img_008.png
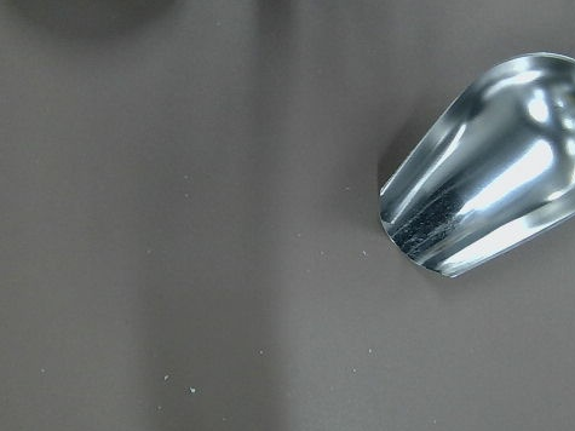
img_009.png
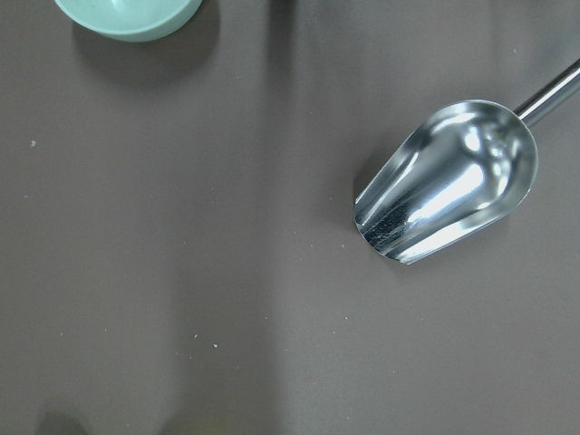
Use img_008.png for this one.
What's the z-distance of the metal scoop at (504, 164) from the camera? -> I'd say 32.5 cm.
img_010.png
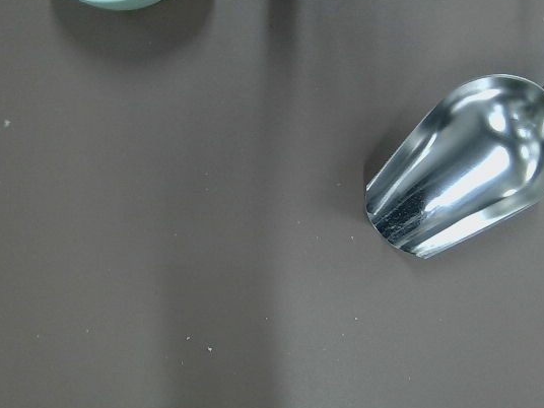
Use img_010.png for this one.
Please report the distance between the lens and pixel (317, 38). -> Approximately 36.8 cm.
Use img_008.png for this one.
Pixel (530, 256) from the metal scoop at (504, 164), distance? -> Straight line: 6.5 cm.
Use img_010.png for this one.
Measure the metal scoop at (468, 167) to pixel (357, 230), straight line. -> Approximately 9.3 cm.
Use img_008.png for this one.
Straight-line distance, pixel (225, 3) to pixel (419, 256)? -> ~20.4 cm
